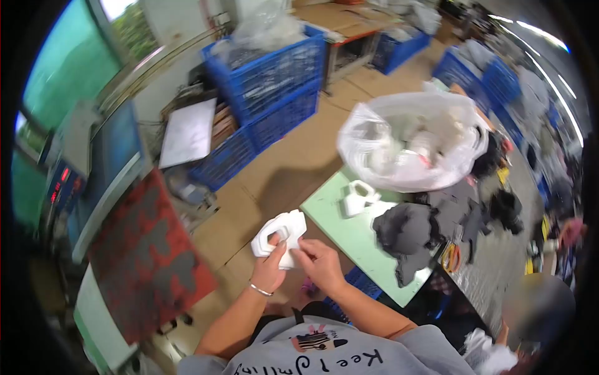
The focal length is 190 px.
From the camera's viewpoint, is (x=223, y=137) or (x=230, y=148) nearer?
(x=223, y=137)

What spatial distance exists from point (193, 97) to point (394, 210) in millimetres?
1314

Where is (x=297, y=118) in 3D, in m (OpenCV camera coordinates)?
(-0.057, -0.511, 1.507)

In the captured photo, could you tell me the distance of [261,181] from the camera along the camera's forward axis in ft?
4.807

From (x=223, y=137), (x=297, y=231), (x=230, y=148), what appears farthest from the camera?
(x=230, y=148)

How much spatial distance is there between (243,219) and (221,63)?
1.061 metres

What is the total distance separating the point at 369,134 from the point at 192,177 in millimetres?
1081

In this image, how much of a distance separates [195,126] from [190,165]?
0.244 metres

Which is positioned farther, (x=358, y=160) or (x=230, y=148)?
(x=230, y=148)

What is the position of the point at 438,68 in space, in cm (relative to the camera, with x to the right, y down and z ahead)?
(198.4, -165.4, 193.0)

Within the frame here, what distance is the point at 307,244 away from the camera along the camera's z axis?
37.8cm

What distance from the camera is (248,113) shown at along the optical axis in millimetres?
1095

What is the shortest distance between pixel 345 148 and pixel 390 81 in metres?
2.018

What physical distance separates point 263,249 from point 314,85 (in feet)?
4.295

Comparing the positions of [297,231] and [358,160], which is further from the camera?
[358,160]

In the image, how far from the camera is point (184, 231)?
496 mm

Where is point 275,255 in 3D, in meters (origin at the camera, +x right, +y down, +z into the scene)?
(-0.057, 0.147, 0.358)

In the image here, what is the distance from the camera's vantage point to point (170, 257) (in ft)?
1.526

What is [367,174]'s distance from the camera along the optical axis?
0.604 meters

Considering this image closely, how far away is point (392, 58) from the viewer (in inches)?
66.21

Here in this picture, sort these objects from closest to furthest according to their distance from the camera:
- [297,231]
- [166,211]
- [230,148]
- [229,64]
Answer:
[297,231] → [166,211] → [229,64] → [230,148]

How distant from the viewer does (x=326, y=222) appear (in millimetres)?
601

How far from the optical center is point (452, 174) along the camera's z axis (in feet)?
1.628
